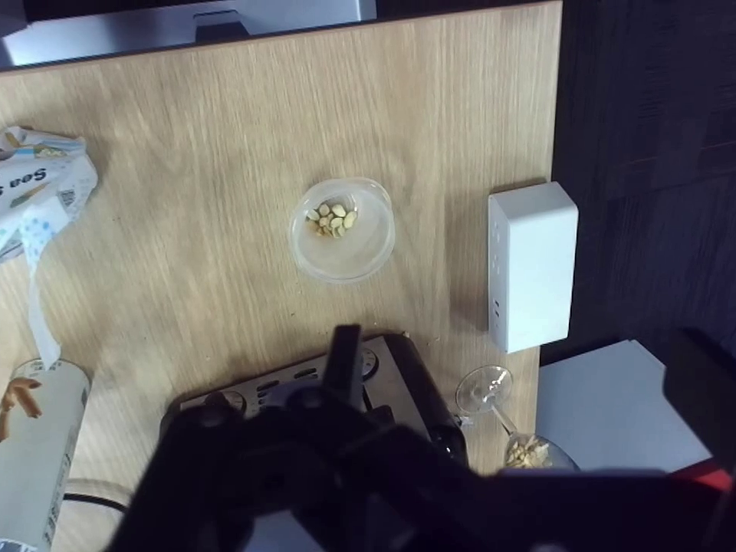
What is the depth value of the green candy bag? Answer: Not in this picture.
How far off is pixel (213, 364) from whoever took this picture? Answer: 0.609 m.
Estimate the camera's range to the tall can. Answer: 0.457 m.
